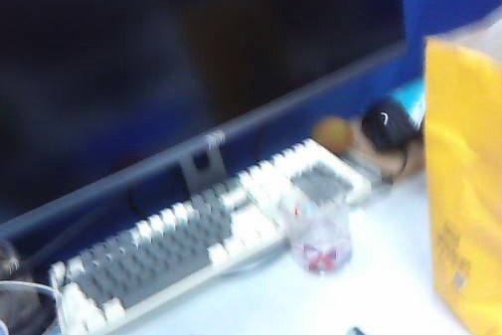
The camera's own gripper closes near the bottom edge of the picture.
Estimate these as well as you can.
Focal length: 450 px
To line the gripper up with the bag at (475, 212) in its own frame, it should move 211 mm right and 134 mm down.
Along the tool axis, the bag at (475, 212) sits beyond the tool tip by 225 mm.
